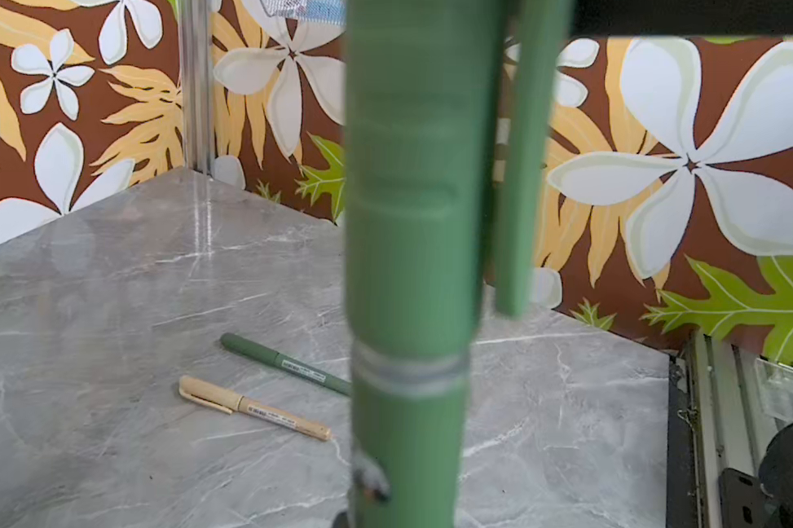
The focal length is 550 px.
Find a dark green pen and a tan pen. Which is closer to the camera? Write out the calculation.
Dark green pen: pixel (242, 345), depth ≈ 52.0 cm
Tan pen: pixel (204, 393), depth ≈ 46.4 cm
Comparison: 46.4 < 52.0
Closer: tan pen
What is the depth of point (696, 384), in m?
0.587
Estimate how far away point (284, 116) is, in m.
0.788
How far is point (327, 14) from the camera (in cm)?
58.3
